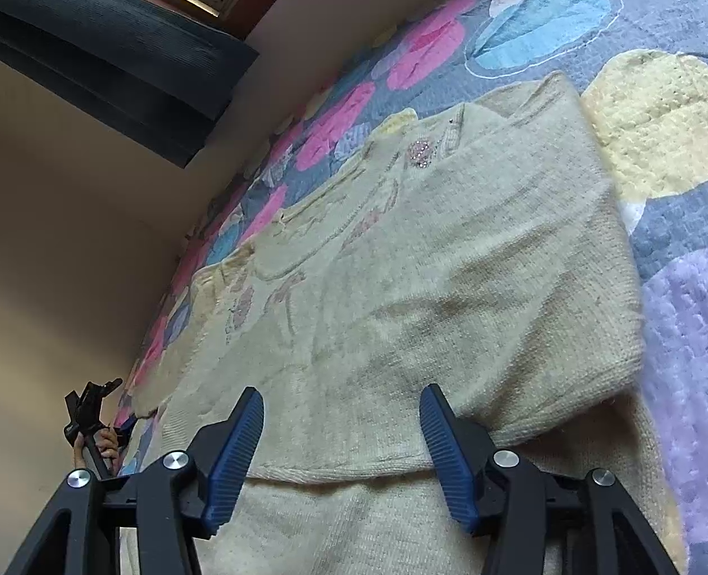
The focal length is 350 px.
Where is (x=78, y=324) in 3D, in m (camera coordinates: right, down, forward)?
(-1.014, 0.123, 0.992)

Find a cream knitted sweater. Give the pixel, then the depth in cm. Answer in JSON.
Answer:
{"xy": [399, 279], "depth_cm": 16.1}

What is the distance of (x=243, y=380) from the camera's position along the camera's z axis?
0.24 m

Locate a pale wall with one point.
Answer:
[4, 279]

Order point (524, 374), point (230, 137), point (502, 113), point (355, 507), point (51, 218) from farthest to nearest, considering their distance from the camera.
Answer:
1. point (51, 218)
2. point (230, 137)
3. point (502, 113)
4. point (355, 507)
5. point (524, 374)

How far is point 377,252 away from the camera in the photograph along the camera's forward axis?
0.624 feet

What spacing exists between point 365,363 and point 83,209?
1494mm

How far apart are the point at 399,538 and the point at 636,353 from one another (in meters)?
0.09

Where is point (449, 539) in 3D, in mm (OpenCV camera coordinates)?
(30, 75, 82)

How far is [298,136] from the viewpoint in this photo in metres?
0.55

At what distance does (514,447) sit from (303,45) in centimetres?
76.0

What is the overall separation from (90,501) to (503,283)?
0.14 m

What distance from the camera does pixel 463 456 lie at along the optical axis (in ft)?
0.25

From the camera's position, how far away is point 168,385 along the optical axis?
434 millimetres

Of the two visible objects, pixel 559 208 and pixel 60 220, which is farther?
pixel 60 220

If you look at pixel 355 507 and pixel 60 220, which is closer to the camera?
pixel 355 507

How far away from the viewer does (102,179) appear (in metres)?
1.05

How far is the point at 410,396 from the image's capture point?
0.12m

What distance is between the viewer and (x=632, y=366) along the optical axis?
6.3 cm
